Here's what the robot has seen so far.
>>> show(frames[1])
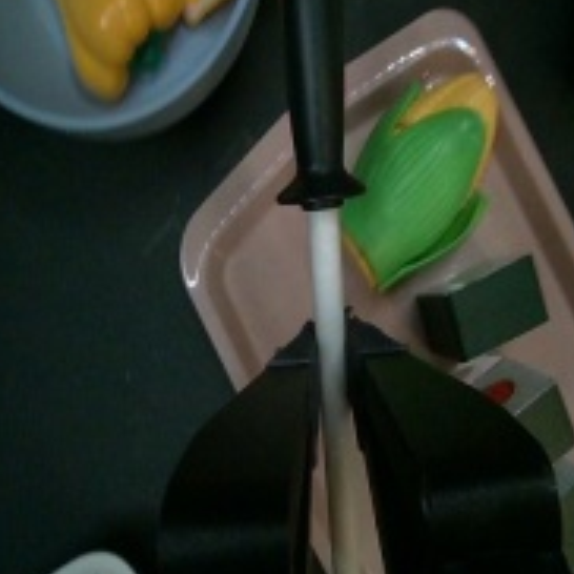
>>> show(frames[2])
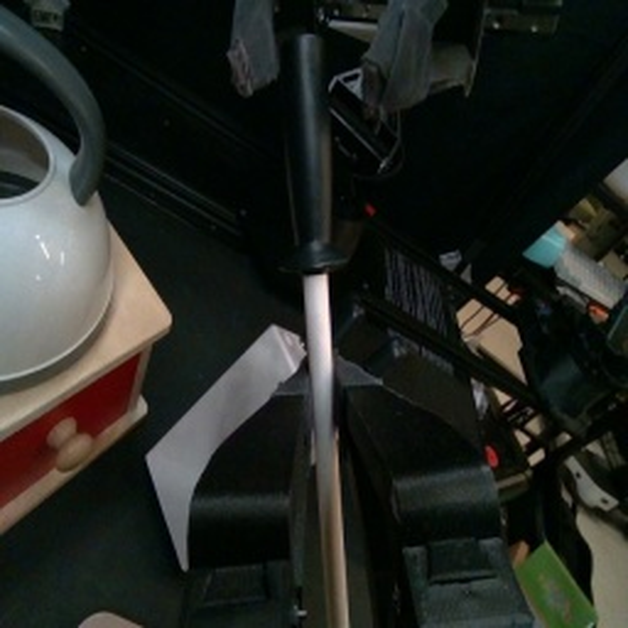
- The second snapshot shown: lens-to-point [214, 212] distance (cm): 51.8
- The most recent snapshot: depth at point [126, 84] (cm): 53.7
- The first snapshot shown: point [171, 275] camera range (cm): 24.5
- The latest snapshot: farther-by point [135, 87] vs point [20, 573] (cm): 28.4
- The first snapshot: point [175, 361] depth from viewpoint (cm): 24.6
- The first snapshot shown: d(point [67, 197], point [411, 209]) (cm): 16.4
